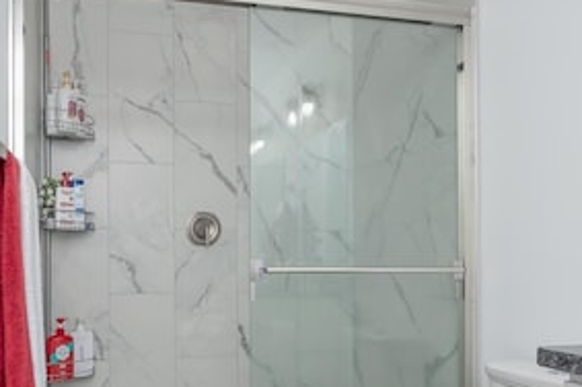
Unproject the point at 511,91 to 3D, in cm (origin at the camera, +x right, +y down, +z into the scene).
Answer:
(72, -33, 214)

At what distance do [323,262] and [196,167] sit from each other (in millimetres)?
1087

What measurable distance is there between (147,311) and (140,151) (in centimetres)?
74

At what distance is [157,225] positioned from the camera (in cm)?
292

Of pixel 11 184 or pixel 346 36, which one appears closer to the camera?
pixel 11 184

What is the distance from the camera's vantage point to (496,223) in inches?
85.5

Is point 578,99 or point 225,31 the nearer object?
point 578,99

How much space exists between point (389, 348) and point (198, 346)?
3.54 ft

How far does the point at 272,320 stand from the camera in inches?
82.2

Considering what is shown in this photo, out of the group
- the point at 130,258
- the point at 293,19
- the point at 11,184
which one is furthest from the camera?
the point at 130,258

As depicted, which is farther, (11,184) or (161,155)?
(161,155)

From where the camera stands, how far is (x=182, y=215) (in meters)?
2.96

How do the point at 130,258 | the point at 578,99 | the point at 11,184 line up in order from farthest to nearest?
the point at 130,258 > the point at 578,99 > the point at 11,184

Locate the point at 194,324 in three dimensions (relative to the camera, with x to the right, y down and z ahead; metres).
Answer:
(-0.46, 0.63, 2.92)

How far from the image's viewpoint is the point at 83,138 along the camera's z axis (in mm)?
2779

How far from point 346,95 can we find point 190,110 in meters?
1.04

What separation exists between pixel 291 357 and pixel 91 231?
1.21 metres

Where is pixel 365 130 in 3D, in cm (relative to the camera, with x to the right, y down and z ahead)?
(26, -21, 224)

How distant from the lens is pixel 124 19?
2.97 meters

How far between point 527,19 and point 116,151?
5.84ft

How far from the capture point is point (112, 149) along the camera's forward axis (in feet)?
9.44

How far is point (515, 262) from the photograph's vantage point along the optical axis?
6.72 feet

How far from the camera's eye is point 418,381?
220 cm
